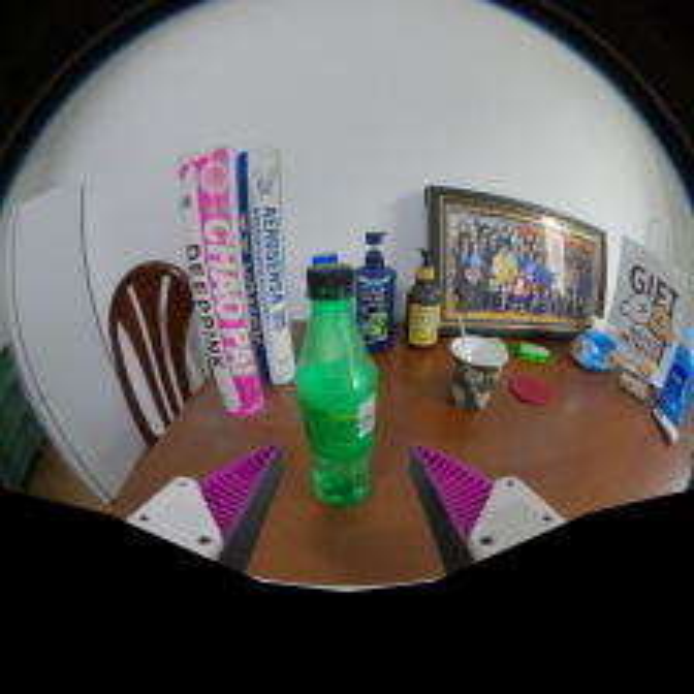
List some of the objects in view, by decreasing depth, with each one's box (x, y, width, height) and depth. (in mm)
brown wooden chair: [108, 260, 84, 186]; 582 mm
framed group photo: [424, 186, 183, 152]; 557 mm
yellow label pump bottle: [406, 248, 34, 99]; 516 mm
blue pump bottle: [356, 232, 41, 121]; 492 mm
red round coaster: [511, 375, 40, 31]; 423 mm
camouflage paper cup: [449, 335, 59, 74]; 359 mm
white blue shuttlecock tube: [235, 149, 59, 235]; 311 mm
pink shuttlecock tube: [180, 149, 83, 269]; 278 mm
green plastic bottle: [294, 263, 84, 245]; 180 mm

